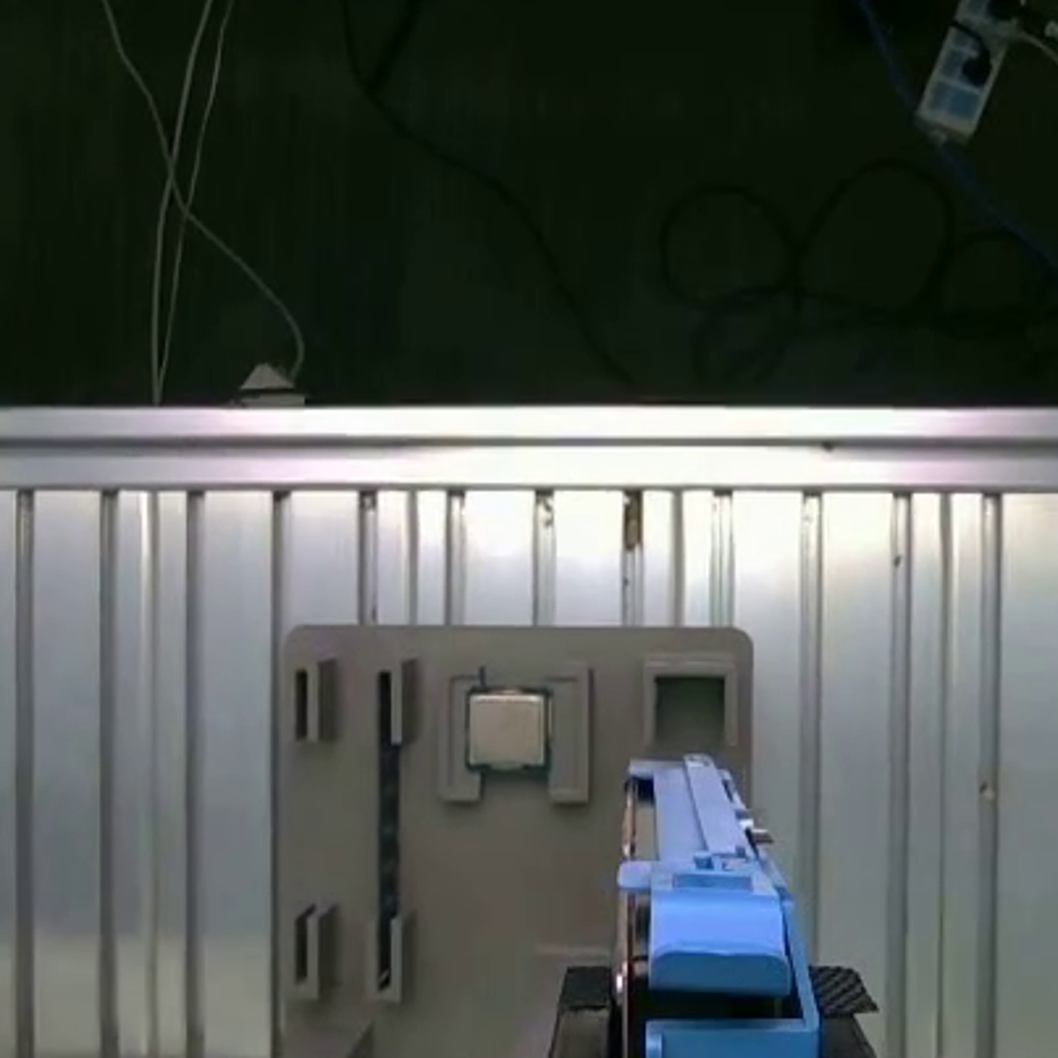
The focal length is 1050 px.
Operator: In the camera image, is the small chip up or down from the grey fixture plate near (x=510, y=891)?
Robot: up
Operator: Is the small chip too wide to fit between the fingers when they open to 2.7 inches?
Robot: No
